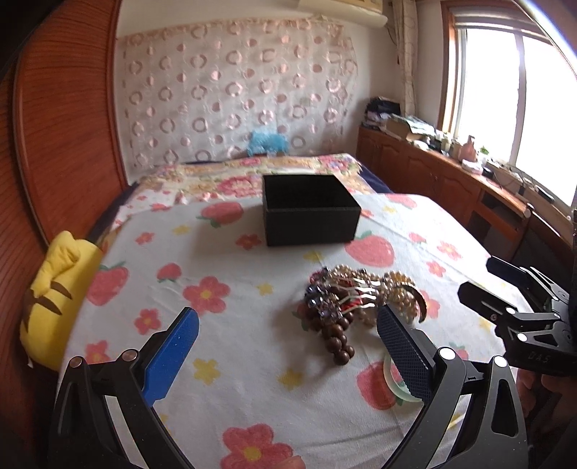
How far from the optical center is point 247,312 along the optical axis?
218mm

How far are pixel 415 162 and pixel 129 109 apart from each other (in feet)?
8.41

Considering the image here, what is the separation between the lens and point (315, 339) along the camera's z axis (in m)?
0.20

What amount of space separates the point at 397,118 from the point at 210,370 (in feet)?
6.68

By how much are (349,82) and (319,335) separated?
7.748 feet

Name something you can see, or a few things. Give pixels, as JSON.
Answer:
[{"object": "yellow plush", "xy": [54, 299]}, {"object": "open black box", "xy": [310, 209]}, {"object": "brown bead bracelet", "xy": [337, 338]}]

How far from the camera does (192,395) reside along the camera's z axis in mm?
143

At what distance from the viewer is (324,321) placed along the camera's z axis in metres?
0.20

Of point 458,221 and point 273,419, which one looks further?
point 458,221

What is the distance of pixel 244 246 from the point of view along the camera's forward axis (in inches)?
11.86

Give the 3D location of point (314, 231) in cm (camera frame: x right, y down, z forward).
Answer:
(3.5, -1.8, 29.4)

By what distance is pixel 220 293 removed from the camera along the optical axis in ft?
0.77

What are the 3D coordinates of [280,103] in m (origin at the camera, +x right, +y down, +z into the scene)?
(-0.077, -1.346, 1.798)

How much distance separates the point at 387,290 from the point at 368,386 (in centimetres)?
11.2

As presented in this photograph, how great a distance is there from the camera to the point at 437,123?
4.770 ft

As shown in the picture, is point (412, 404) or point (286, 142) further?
point (286, 142)

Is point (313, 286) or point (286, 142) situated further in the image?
point (286, 142)

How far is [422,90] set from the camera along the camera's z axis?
4.782 feet
